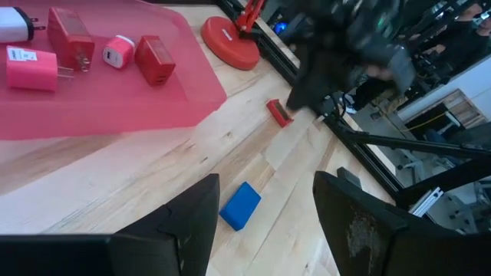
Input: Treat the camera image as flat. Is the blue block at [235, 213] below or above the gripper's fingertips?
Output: below
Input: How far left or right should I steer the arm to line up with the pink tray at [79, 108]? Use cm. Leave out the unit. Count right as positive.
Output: -16.2
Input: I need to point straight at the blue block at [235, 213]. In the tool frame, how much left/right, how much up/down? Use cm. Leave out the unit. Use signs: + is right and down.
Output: -2.6, 14.4
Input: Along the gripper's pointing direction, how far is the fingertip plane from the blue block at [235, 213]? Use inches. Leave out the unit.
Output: 6.9
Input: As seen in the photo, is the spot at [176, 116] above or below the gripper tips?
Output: above
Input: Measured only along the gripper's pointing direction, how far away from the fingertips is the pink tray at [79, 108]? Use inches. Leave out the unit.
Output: 4.8
